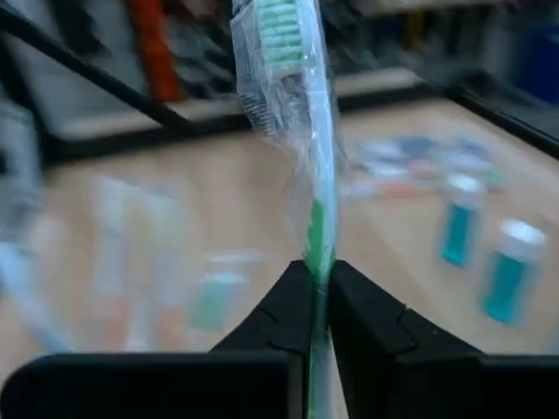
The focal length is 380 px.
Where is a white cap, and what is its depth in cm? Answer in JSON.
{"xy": [524, 239], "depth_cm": 27.5}
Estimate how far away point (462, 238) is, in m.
0.360
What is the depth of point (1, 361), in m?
0.327
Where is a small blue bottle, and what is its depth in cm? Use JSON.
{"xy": [467, 187], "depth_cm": 33.8}
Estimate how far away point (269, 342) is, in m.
0.060
